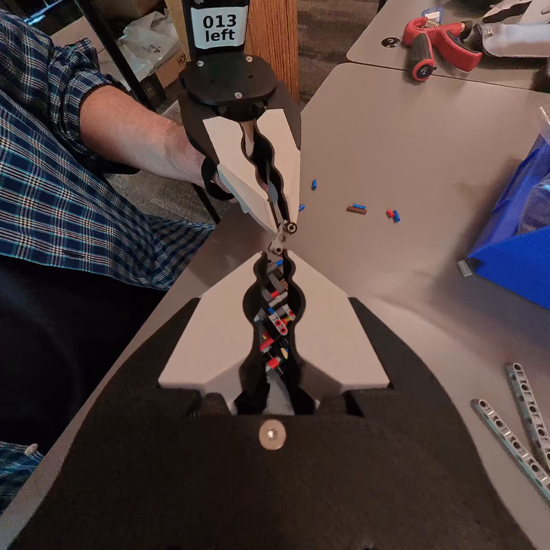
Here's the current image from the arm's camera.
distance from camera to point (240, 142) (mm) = 169
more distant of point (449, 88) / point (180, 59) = point (180, 59)
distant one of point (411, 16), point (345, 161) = point (411, 16)
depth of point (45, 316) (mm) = 219
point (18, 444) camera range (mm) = 230
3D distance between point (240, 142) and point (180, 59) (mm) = 2262
